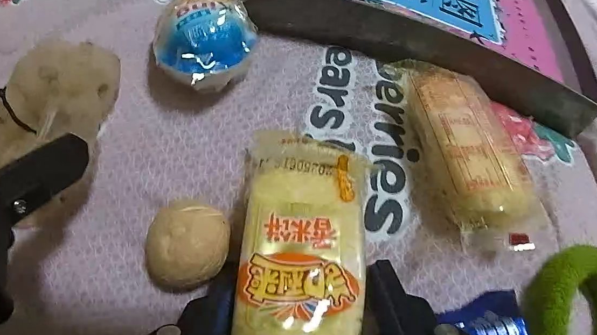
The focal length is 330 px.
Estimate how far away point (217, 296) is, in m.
0.094
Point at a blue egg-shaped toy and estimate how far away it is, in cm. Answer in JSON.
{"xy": [205, 37], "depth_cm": 13.1}
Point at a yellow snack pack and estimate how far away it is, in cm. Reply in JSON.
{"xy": [301, 278], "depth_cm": 9.6}
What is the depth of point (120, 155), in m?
0.138
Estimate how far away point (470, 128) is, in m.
0.128
